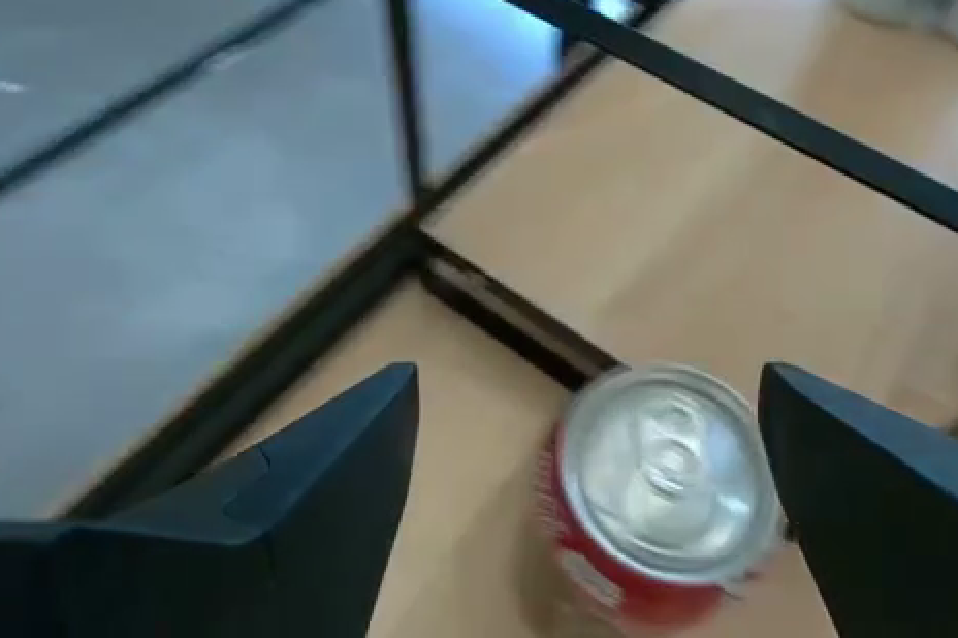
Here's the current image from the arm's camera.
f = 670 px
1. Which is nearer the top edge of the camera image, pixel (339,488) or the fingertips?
the fingertips
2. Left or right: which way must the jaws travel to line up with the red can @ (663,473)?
right
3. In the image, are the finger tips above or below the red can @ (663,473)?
above
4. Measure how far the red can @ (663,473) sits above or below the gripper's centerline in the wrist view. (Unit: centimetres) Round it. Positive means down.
4
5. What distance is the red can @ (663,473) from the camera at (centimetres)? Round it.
16
